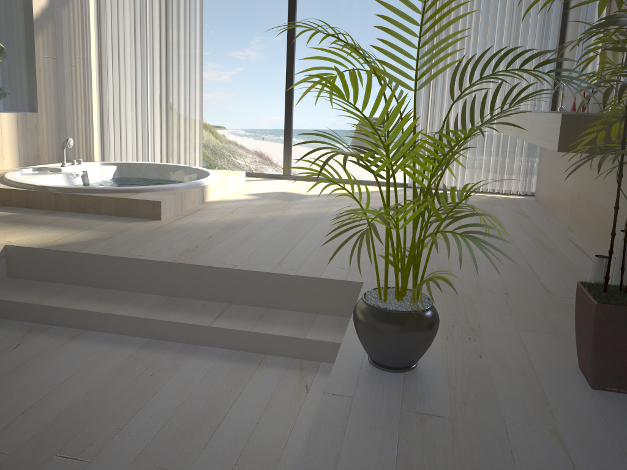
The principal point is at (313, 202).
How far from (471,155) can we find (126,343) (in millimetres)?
3675

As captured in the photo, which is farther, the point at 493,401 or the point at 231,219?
the point at 231,219

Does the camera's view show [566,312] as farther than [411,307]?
Yes

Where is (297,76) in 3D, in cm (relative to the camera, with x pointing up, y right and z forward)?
(356, -46, 1526)

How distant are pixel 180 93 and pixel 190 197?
1969 millimetres

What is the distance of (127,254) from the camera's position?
2.69 m

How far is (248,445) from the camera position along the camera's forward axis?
5.45 feet

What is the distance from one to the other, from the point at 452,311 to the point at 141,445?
120cm

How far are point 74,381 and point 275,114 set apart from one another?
13.8 m

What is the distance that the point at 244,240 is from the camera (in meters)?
3.04

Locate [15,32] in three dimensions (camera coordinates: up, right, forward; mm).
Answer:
(1445, -2530, 4595)

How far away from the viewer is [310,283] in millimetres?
2455

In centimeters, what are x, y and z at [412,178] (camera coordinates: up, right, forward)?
(7, 27, 148)

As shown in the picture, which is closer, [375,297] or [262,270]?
[375,297]

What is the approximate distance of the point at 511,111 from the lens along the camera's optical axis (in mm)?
3979

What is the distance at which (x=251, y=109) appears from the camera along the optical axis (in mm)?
15255

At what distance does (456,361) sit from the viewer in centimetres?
169

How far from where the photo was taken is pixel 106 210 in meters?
3.52

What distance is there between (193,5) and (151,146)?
1484 mm

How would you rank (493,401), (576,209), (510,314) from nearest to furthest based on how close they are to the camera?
(493,401) → (510,314) → (576,209)

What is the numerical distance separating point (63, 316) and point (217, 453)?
1194mm

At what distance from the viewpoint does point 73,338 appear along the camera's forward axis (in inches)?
91.8

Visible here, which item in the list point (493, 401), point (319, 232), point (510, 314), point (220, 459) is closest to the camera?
point (493, 401)
